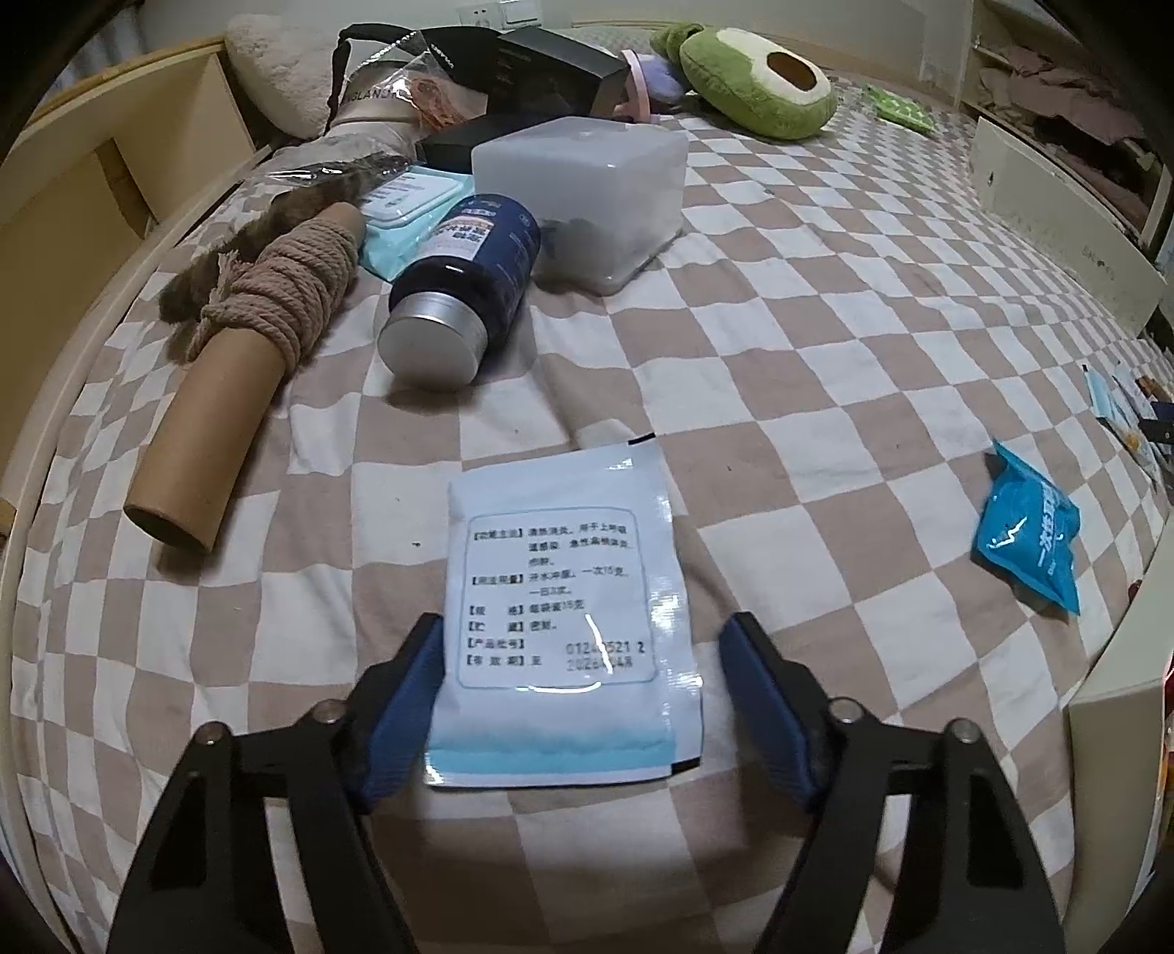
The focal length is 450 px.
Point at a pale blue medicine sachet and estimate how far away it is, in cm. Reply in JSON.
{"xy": [569, 625], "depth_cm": 10.3}
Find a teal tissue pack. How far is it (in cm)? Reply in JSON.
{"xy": [409, 213], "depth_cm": 21.0}
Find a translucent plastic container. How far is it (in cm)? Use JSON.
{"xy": [587, 199], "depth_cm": 16.4}
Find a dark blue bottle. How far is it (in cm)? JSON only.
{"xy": [462, 288], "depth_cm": 14.6}
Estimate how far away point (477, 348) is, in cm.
15.3
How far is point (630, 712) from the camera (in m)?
0.095
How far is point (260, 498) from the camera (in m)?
0.139
